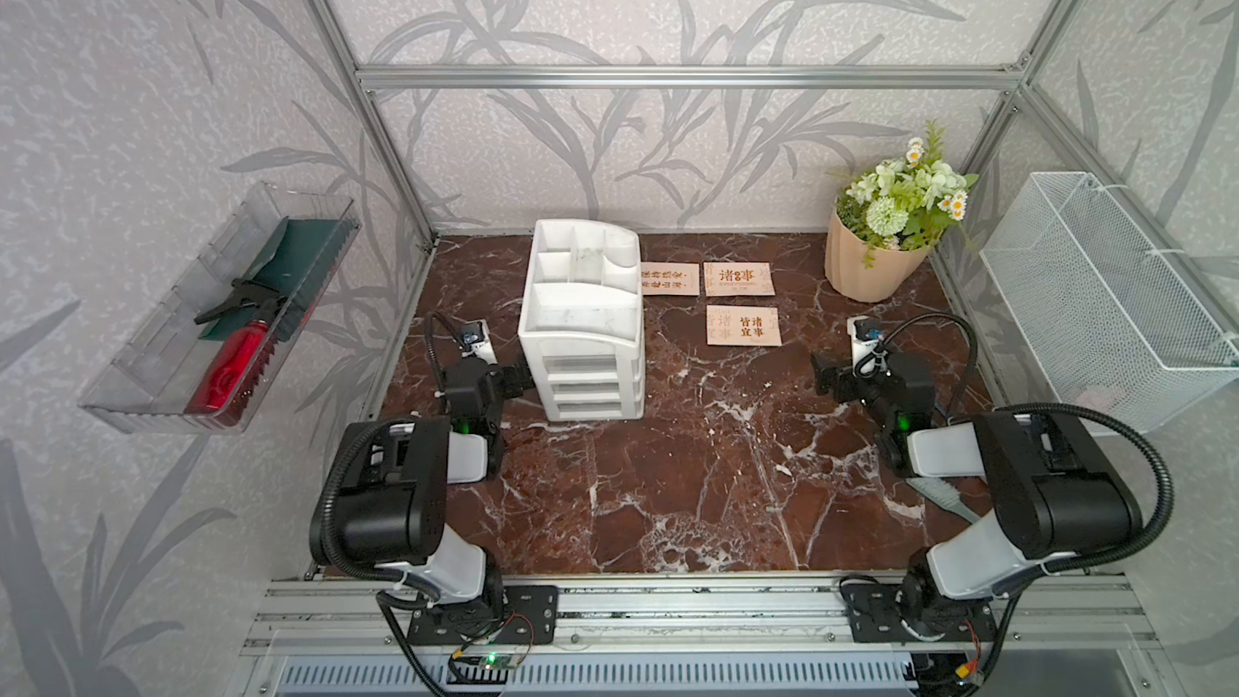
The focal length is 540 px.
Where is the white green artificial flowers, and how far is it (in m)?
(907, 202), 0.842 m
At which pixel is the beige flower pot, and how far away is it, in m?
(848, 274), 1.039 m
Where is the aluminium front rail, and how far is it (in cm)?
(772, 615), 76.3 cm
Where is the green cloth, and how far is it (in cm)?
(295, 264), 74.4 cm
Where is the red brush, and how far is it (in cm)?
(233, 379), 59.1 cm
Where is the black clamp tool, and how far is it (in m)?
(268, 301), 0.667 m
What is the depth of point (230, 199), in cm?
71.4
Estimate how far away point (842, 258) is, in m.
1.041
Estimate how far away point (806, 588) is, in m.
0.786
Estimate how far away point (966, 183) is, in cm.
90.7
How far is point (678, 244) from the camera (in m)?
1.216
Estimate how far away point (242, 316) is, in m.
0.659
